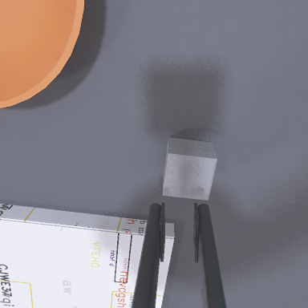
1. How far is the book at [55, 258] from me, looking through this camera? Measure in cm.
19.5 cm
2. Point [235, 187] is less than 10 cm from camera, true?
No
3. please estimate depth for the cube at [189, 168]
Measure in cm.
14.5 cm
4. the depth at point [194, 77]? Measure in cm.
15.2 cm
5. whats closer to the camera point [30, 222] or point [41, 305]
Point [30, 222]
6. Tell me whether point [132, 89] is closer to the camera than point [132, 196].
Yes
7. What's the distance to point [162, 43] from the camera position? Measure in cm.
14.5 cm
